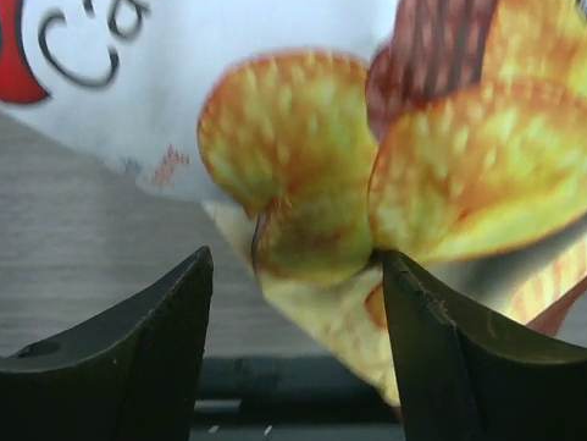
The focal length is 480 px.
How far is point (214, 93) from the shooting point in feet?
0.37

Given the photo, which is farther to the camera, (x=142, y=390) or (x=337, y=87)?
(x=337, y=87)

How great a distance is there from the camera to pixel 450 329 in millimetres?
88

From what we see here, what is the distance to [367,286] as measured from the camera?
0.14 m

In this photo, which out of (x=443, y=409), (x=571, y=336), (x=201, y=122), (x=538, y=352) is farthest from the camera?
(x=571, y=336)

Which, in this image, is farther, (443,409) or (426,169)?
(426,169)

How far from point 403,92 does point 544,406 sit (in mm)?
75

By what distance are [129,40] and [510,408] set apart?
4.04 inches

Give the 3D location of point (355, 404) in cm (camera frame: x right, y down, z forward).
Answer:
(2.7, 8.1, 21.1)

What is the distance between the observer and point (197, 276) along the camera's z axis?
0.13m

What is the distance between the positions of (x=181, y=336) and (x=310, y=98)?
0.07 meters

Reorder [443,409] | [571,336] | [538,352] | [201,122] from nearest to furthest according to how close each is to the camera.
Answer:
[538,352] → [443,409] → [201,122] → [571,336]

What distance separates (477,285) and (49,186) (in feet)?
0.52

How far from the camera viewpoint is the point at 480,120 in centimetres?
11.3

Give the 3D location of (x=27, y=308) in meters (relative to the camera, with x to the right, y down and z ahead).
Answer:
(-0.104, 0.034, 0.192)

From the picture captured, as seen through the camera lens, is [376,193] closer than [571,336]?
Yes

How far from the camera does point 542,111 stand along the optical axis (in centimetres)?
11.4

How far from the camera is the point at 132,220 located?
19.1cm

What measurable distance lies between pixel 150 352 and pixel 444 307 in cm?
5.9

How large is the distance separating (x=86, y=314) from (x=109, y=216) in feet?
0.13

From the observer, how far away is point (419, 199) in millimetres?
121

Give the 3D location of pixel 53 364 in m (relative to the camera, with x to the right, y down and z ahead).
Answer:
(-0.033, 0.019, 0.066)

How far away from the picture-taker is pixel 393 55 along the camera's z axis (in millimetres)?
106
